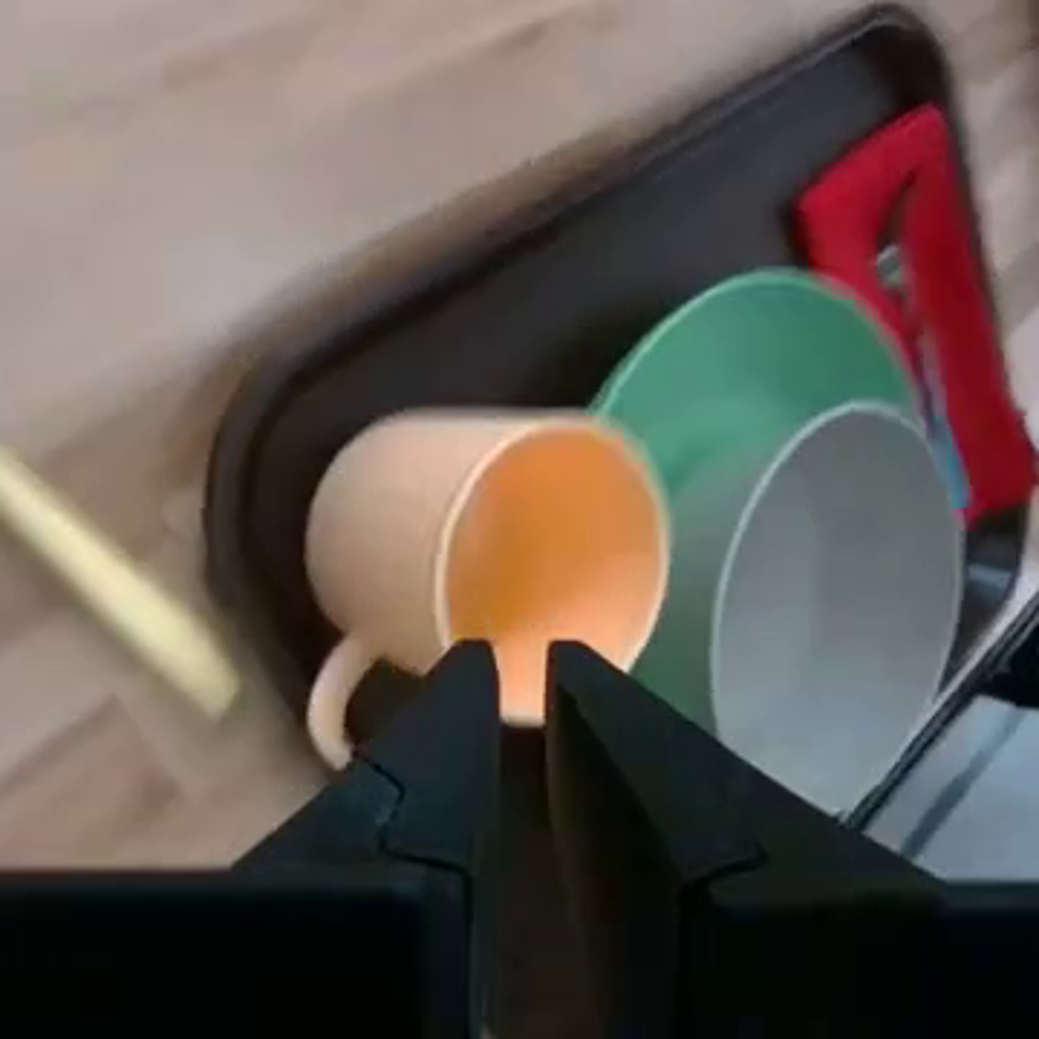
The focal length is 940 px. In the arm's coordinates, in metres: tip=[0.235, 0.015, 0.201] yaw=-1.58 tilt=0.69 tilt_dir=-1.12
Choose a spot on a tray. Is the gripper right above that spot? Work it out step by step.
Tray: at (506, 330)
Where the gripper would land: (76, 561)
Gap right in the picture ≈ 0.157 m
Gap up in the picture ≈ 0.077 m
Picture right, in the arm's axes = (cos(yaw), sin(yaw)) = (cos(-1.58), sin(-1.58)) = (-0.009, -1.000)
Picture up, in the arm's axes = (-sin(yaw), cos(yaw)) = (1.000, -0.009)
Move = gap right × picture right + gap up × picture up = 0.157 × (-0.009, -1.000) + 0.077 × (1.000, -0.009) = (0.076, -0.158) m
Goal = tip + move = (0.235, 0.015) + (0.076, -0.158) = (0.311, -0.143) m
Length of the move = √(0.076² + (-0.158)²) = 0.175 m
Lined up (within 0.02 m)? 0.175 ≥ 0.02, so no
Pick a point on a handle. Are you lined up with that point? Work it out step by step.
Handle: at (134, 607)
Where the gripper would land: (76, 561)
Gap right in the picture ≈ 0.016 m
Gap up in the picture ≈ -0.015 m
Picture right, in the arm's axes = (cos(yaw), sin(yaw)) = (cos(-1.58), sin(-1.58)) = (-0.009, -1.000)
Picture up, in the arm's axes = (-sin(yaw), cos(yaw)) = (1.000, -0.009)
Move = gap right × picture right + gap up × picture up = 0.016 × (-0.009, -1.000) + (-0.015) × (1.000, -0.009) = (-0.015, -0.016) m
Goal = tip + move = (0.235, 0.015) + (-0.015, -0.016) = (0.220, -0.001) m
Length of the move = √((-0.015)² + (-0.016)²) = 0.022 m
Lined up (within 0.02 m)? 0.022 ≥ 0.02, so no
